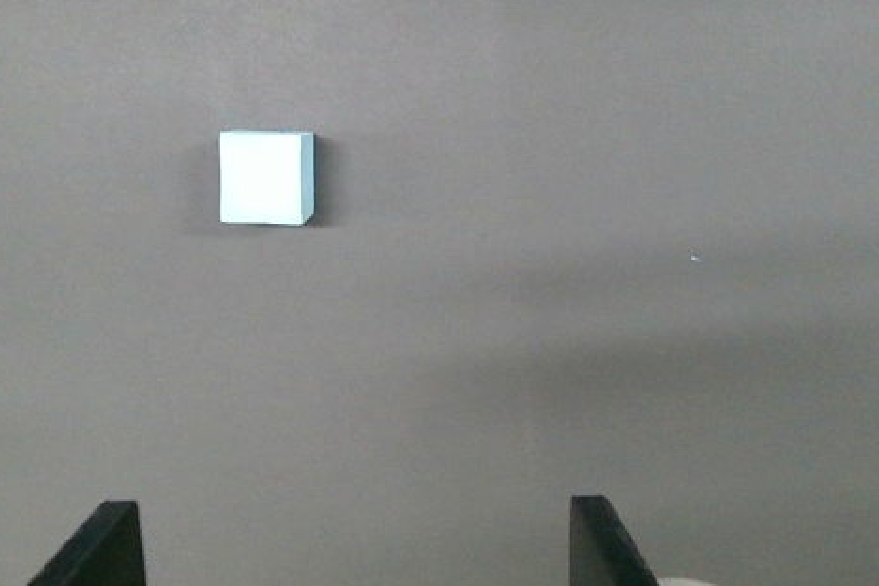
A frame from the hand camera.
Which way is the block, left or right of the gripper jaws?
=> left
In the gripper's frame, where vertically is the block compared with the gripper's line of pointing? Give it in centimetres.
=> up by 10.2
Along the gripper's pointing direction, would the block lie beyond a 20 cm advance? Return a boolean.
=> true
